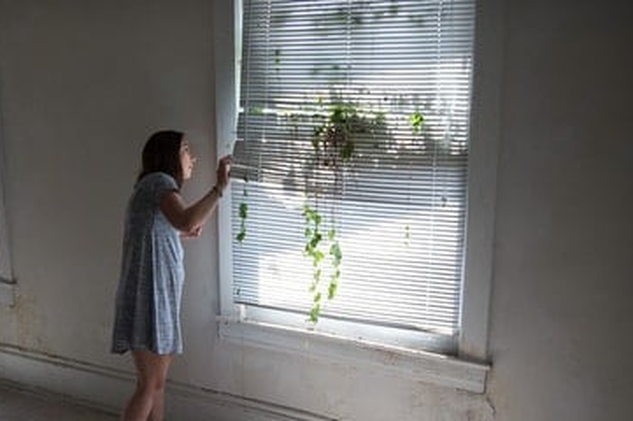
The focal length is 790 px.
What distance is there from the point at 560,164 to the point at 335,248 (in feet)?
3.41

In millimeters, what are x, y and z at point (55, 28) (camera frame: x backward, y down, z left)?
(-4417, -1032, 1478)

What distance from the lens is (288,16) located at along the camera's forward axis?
3.73 meters

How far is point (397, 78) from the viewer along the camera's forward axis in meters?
3.55

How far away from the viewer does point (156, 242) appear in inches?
137

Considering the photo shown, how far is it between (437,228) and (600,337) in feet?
2.55

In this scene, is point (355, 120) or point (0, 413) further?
point (0, 413)

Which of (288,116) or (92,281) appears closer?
(288,116)

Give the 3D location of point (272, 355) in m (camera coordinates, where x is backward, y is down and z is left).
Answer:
(-4.00, 0.74, 0.22)

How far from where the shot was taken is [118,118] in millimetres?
4275

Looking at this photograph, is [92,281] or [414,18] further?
[92,281]

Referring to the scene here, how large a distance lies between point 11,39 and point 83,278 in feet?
4.84

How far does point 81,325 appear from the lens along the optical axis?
4.60 meters

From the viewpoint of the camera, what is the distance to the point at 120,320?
11.7 ft

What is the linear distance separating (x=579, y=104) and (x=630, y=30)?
0.99ft

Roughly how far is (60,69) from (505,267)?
2.66 m

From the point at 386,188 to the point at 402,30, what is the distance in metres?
0.67

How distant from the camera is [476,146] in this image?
3.42 m

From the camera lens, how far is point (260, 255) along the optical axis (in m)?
3.96

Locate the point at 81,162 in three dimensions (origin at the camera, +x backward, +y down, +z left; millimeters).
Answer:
(-4444, -282, 1347)

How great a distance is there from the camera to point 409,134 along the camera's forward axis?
3560 mm
